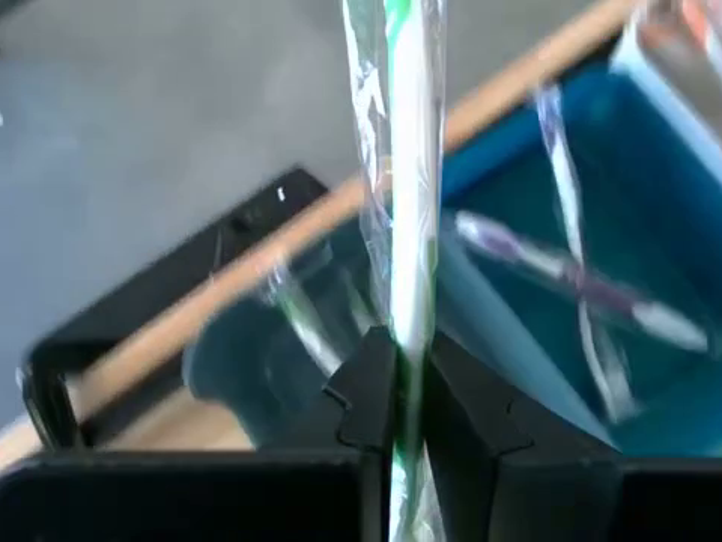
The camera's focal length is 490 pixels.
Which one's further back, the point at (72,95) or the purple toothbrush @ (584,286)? the point at (72,95)
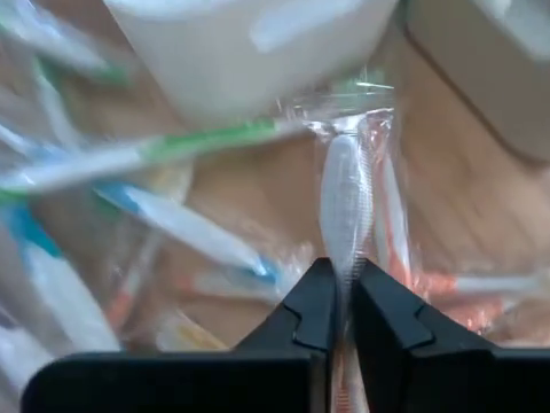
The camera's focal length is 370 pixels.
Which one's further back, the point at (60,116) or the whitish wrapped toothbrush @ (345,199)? the point at (60,116)
